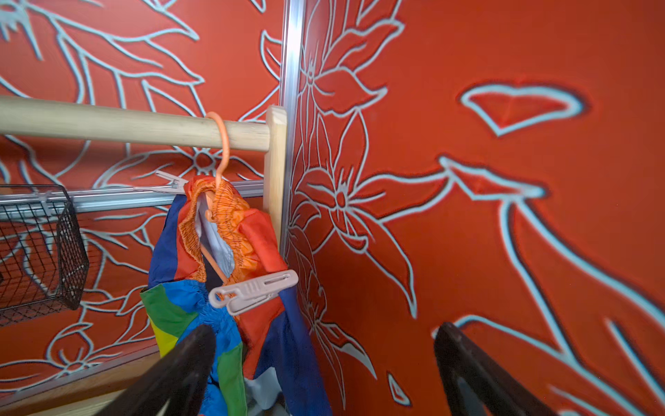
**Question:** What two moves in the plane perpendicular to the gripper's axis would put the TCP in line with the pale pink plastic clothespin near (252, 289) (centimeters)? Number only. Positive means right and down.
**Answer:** -5.6, 4.5

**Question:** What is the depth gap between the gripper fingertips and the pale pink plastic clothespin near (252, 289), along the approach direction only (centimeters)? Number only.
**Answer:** 6.7

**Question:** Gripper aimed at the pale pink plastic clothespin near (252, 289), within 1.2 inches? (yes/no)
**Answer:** no

